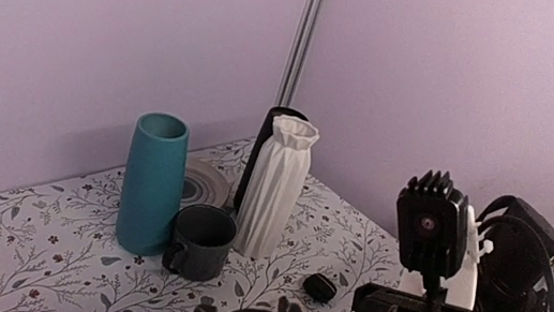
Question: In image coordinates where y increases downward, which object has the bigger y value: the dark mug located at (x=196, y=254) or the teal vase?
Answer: the dark mug

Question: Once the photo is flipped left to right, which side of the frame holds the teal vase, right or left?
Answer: right

